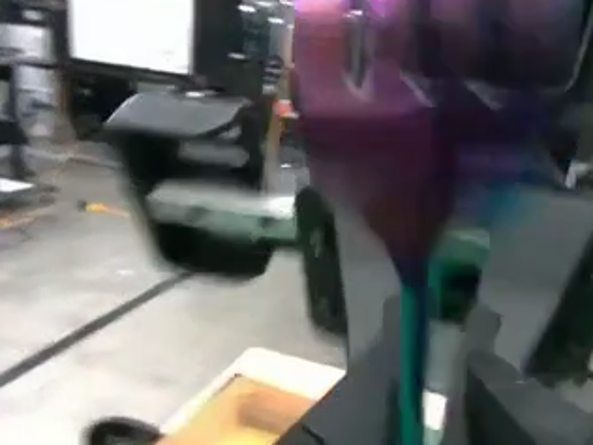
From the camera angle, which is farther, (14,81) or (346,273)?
(14,81)

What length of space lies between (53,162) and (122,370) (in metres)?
3.460

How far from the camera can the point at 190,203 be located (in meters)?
0.173

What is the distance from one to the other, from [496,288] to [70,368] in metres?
2.566

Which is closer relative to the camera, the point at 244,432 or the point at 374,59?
the point at 374,59

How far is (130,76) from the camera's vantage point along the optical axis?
5.676 m

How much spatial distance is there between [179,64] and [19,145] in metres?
1.514

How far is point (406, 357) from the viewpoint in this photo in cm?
12.0

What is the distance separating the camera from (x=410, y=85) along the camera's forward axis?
11.5 centimetres

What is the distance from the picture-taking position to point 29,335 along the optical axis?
8.842 feet

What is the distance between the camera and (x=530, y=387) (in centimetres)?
8.2

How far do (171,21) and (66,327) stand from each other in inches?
134.15

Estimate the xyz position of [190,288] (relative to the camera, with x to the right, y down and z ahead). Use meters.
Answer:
(-0.551, 0.356, 3.327)

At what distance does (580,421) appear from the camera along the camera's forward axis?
0.229ft

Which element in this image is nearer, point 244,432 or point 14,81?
point 244,432

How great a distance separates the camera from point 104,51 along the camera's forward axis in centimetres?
563.3

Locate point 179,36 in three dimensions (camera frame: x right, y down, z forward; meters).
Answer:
(-0.961, -1.560, 5.442)

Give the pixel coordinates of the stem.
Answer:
(410,404)
